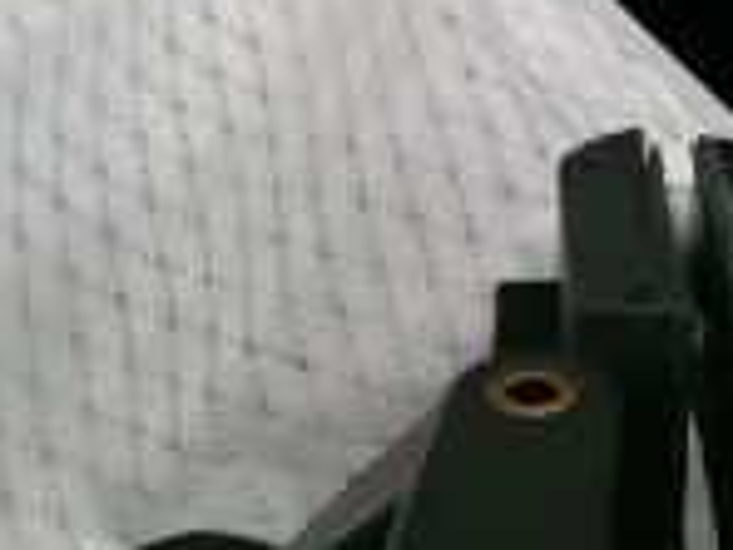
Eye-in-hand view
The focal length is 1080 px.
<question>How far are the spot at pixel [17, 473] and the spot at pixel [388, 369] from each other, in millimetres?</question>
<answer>Close to 52 mm.</answer>
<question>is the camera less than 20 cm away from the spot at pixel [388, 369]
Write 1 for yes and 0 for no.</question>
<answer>1</answer>
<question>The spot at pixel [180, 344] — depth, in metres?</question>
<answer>It's 0.151 m away.</answer>
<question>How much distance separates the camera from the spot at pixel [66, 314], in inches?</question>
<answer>Depth: 5.7 in.</answer>
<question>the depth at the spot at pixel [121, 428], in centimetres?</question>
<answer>The spot at pixel [121, 428] sits about 14.4 cm away.</answer>
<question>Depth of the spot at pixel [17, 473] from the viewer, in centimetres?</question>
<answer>The depth is 13.6 cm.</answer>
